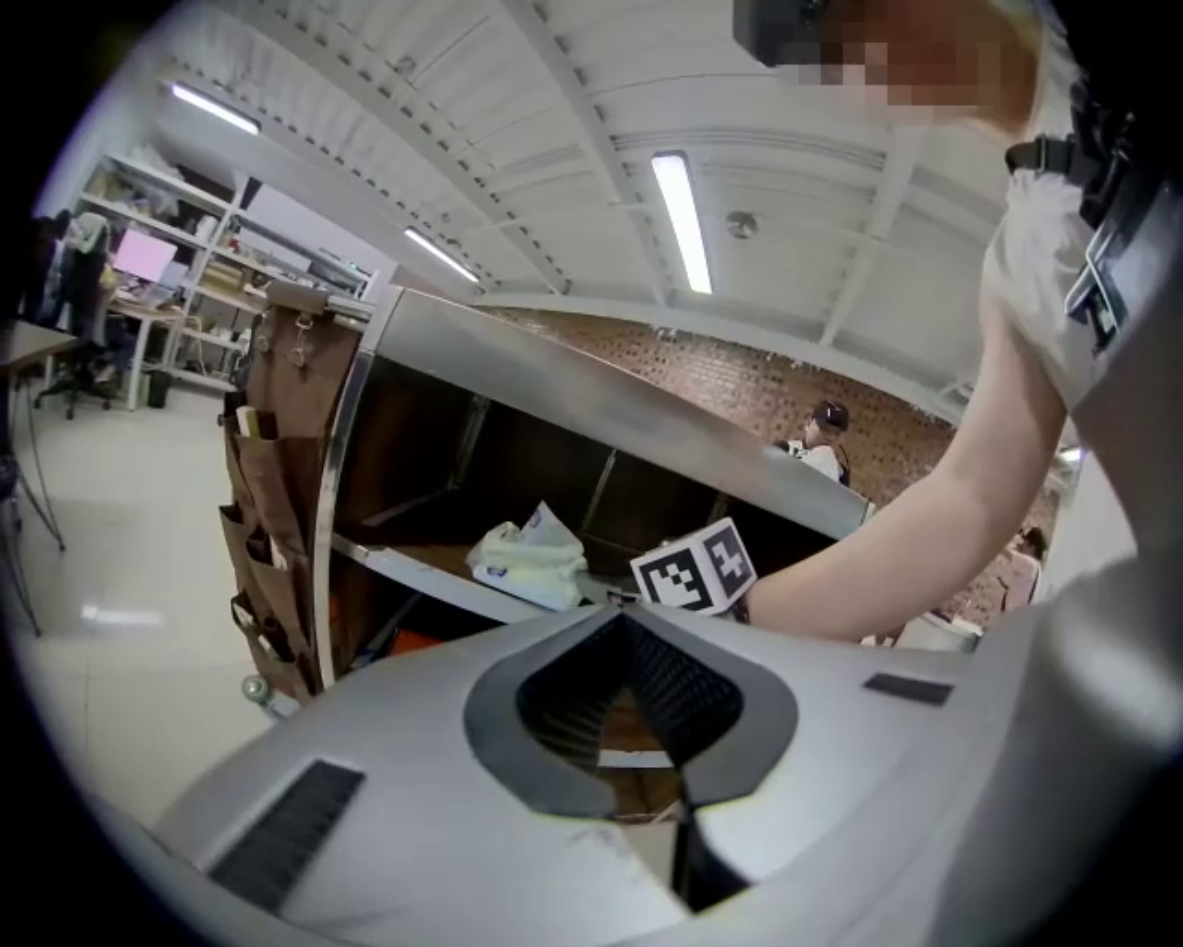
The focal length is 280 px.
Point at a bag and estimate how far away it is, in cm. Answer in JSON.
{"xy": [524, 561], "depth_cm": 33.9}
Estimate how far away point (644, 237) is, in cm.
184.3
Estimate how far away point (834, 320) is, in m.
1.635
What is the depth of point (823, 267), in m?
1.377
